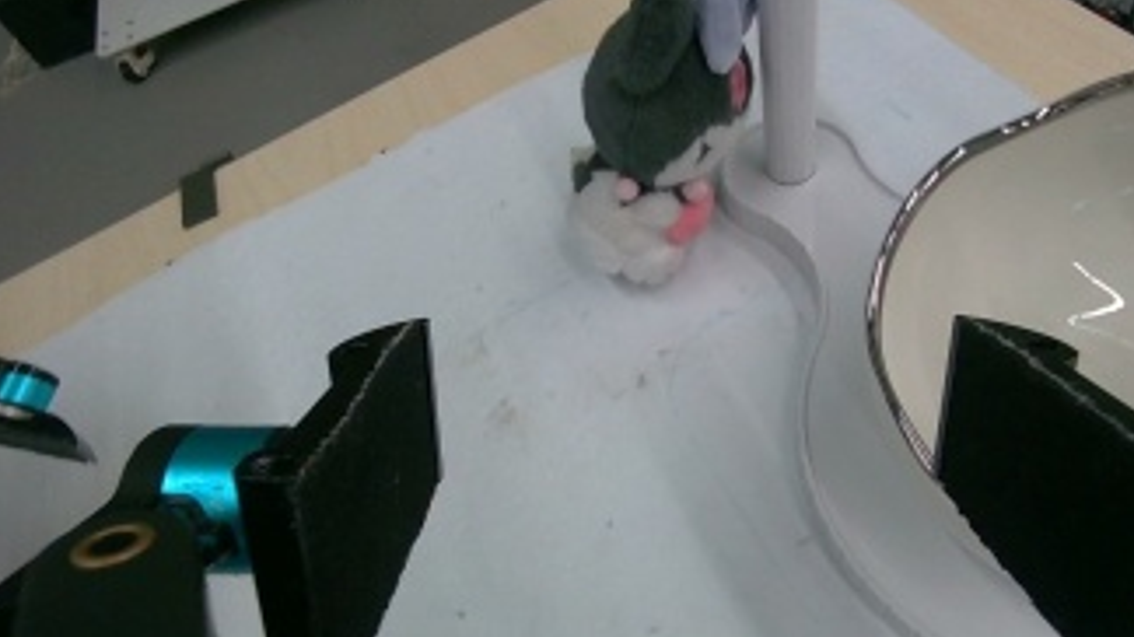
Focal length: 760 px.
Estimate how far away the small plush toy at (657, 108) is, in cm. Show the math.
True size ≈ 5.4 cm
Edge pixels: (583, 84), (736, 134)
Size in pixels = √((736 - 583)² + (134 - 84)²) = 161 px
Distance from the camera = focal length × true size / size in pixels = 760 × 5.4 / 161 = 25.5 cm
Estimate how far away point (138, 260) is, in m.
0.42
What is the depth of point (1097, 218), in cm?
21.5
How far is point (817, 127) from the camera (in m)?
0.32
